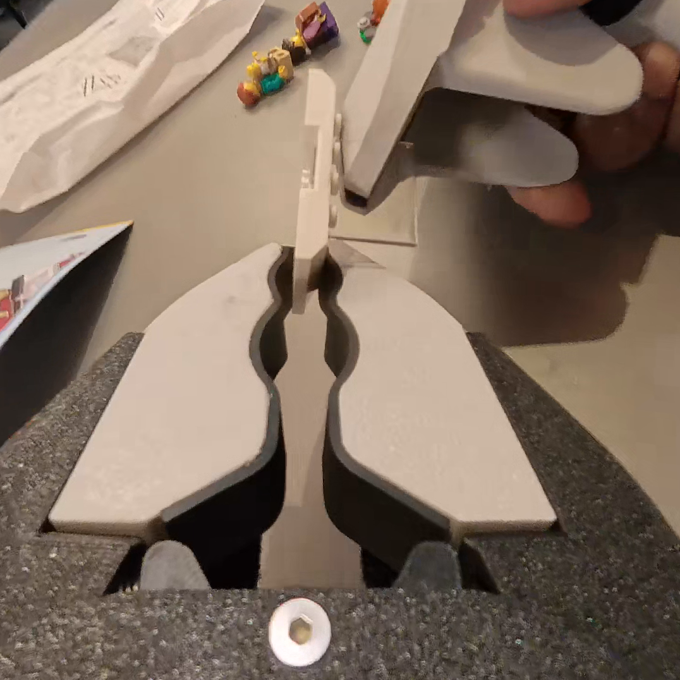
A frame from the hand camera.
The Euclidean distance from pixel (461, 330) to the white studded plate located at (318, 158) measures 4.7 centimetres.
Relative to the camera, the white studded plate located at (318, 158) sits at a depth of 10.7 centimetres.
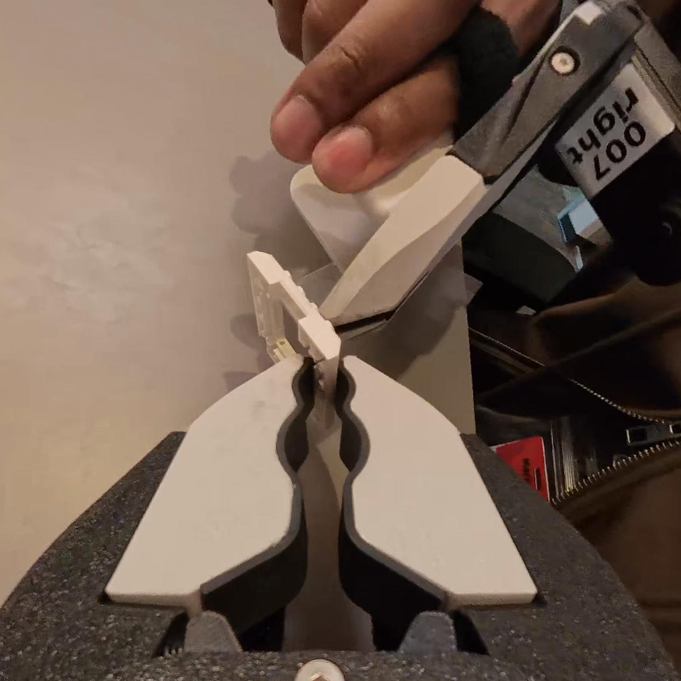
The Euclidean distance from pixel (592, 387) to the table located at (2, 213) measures 28.3 centimetres.
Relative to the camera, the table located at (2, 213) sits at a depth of 16.6 centimetres.
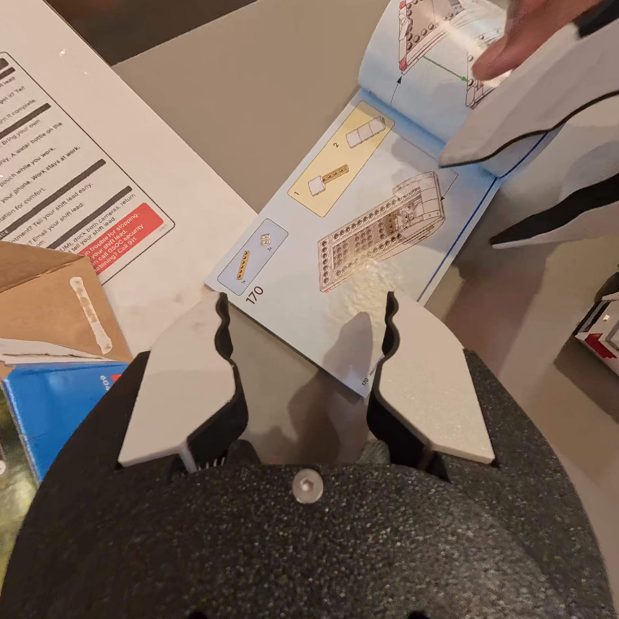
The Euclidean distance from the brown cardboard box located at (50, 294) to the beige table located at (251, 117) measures 17.9 centimetres.
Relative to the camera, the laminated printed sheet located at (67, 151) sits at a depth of 17.8 centimetres.
